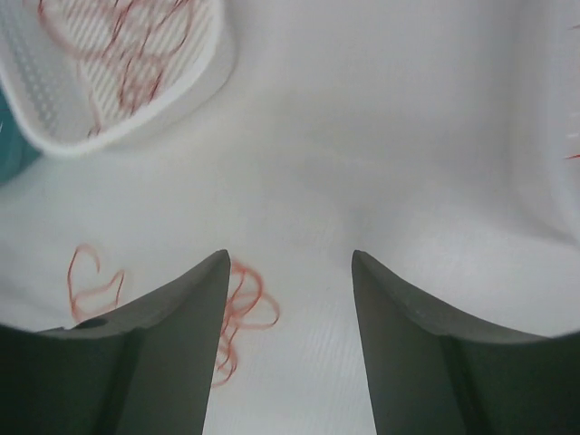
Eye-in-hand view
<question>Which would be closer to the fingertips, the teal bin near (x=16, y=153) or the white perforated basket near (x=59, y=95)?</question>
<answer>the white perforated basket</answer>
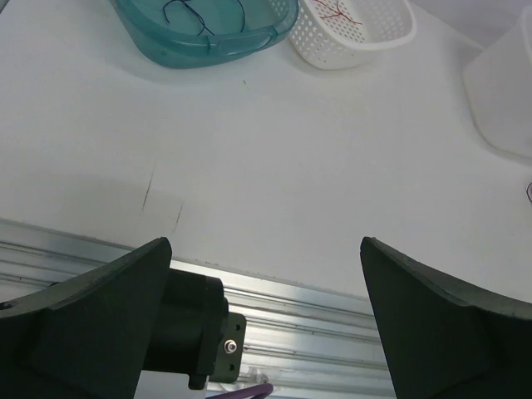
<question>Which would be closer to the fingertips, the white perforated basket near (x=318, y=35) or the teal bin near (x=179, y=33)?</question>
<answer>the teal bin</answer>
